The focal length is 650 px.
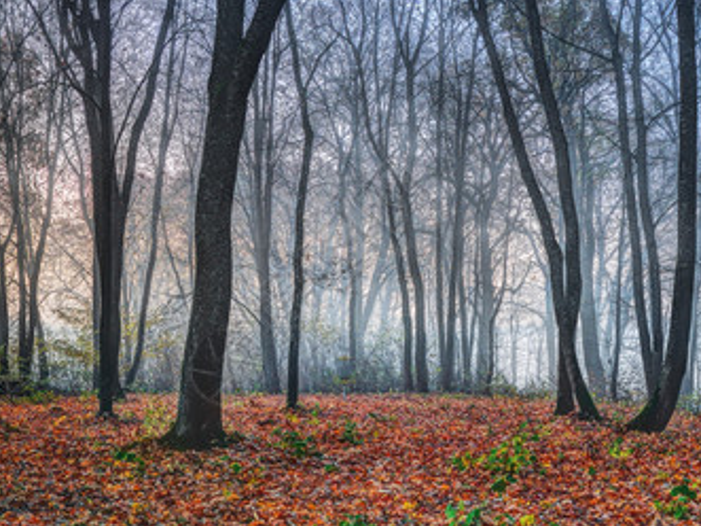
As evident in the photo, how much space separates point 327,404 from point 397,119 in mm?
11236

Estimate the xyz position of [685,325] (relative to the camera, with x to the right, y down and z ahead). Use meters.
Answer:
(4.16, 0.79, 8.31)

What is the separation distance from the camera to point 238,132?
25.0 feet

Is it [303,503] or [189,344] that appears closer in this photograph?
[303,503]

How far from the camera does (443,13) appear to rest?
16.8 m

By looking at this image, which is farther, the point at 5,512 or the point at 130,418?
the point at 130,418

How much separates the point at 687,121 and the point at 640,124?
4.21 metres

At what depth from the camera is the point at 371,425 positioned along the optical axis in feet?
32.5

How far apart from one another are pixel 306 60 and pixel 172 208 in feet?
43.3

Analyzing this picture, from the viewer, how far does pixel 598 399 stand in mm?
15910

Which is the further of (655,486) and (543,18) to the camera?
(543,18)

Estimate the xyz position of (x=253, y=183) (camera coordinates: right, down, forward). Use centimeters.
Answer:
(-303, -244, 1986)

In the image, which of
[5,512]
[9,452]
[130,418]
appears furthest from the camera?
[130,418]

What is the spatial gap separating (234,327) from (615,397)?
40.5 feet

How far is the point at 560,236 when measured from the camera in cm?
2620

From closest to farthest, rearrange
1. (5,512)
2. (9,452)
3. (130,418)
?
(5,512) → (9,452) → (130,418)

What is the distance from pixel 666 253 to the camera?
31.0 meters

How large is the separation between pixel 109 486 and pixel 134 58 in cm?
1415

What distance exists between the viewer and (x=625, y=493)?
5.99m

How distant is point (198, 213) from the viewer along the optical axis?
24.6ft

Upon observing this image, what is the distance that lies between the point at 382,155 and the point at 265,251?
4.22 metres

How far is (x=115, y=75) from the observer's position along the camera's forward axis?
18.2m

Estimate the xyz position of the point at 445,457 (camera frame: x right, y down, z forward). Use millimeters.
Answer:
(1139, 2340, 7807)
